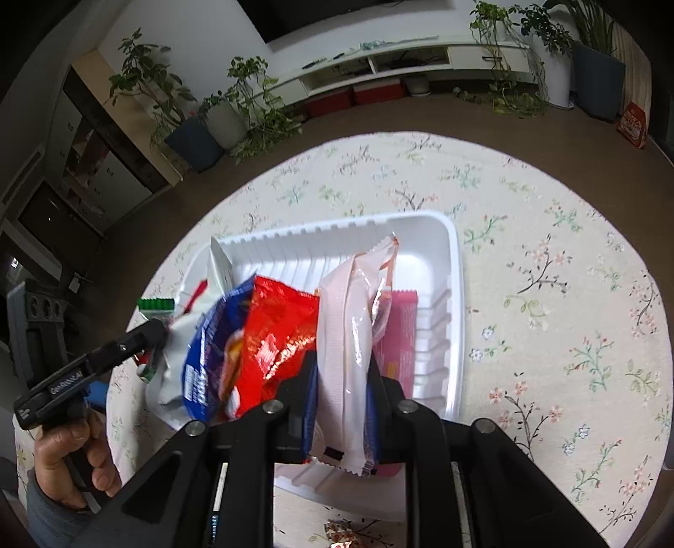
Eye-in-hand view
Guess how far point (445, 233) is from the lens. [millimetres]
162 mm.

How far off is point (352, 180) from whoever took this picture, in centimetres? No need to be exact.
28 cm.

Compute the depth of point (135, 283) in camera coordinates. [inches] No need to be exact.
63 in.

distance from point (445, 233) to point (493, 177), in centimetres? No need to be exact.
12 cm.

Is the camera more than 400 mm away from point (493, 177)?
No.

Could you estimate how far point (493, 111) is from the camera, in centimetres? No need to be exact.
104 cm.

